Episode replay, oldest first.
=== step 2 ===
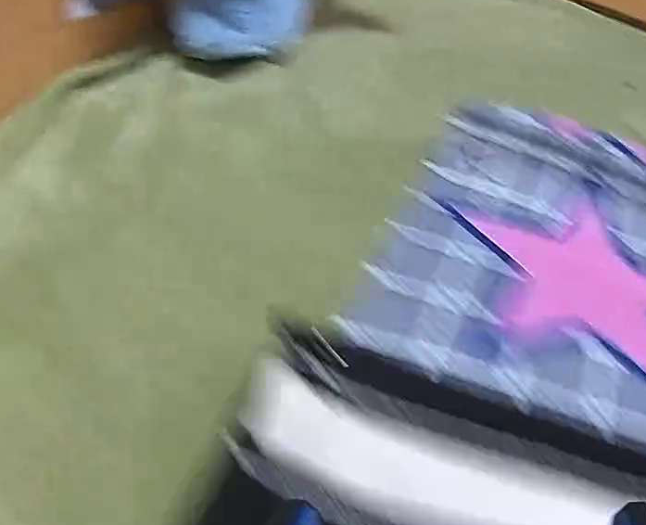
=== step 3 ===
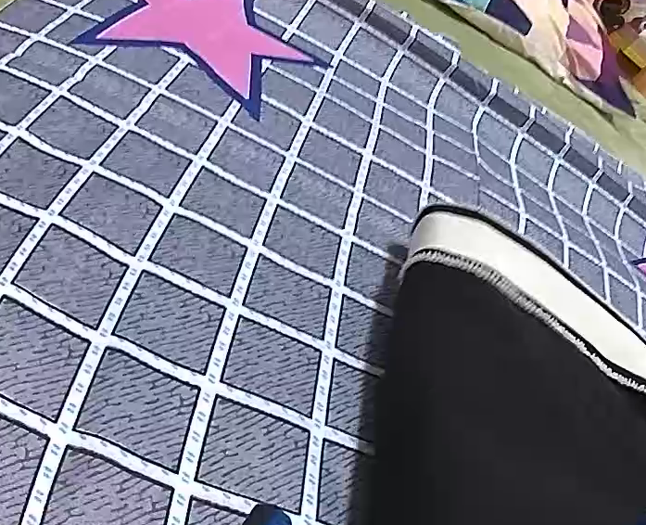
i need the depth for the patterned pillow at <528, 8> 27.7 inches
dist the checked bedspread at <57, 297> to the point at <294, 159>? 6.4 inches
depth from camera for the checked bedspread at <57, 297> 7.5 inches
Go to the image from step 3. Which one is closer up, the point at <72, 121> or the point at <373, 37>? The point at <72, 121>
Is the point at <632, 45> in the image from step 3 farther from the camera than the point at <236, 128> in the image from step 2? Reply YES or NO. YES
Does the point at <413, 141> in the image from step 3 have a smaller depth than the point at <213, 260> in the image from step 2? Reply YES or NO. NO
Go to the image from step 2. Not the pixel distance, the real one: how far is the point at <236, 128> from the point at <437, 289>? 8.5 inches
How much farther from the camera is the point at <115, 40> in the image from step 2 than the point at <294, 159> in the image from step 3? 7.5 inches
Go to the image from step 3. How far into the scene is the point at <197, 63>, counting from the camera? 13.0 inches
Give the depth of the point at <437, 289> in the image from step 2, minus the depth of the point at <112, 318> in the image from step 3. 3.7 inches
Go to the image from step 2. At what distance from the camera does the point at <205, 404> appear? 9.1 inches
